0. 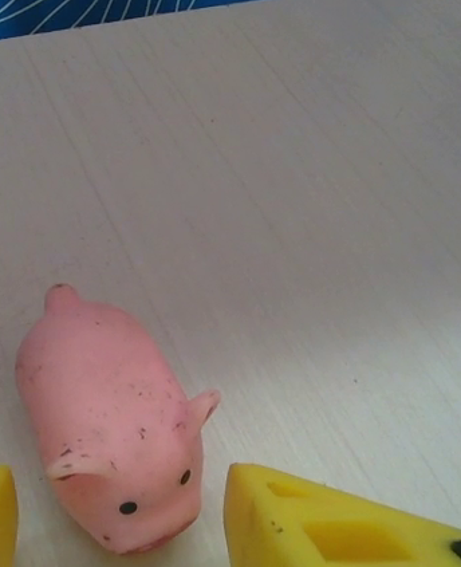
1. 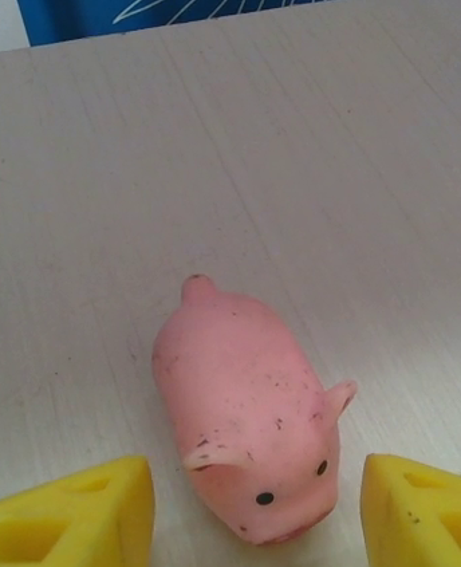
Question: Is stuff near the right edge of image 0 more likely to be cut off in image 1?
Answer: Yes.

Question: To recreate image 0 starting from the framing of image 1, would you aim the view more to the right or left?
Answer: Right.

